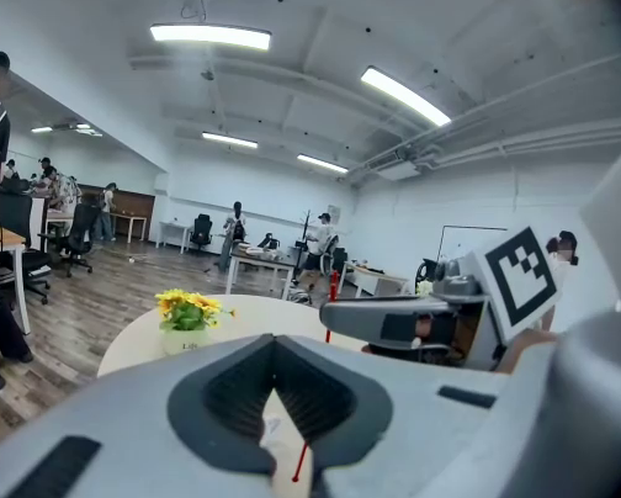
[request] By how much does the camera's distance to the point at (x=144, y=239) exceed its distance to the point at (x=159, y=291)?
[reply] The gap is 5.9 feet.
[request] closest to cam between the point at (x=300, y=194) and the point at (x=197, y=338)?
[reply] The point at (x=197, y=338) is nearer.
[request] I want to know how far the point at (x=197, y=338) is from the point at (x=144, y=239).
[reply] Just about 17.0 feet.
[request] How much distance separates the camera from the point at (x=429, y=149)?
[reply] That's 8.8 feet.
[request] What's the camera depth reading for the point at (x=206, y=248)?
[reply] 14.3 feet from the camera.
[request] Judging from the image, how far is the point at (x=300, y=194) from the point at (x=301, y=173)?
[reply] Around 1.9 feet, point to point.
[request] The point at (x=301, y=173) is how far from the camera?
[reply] About 15.9 feet.
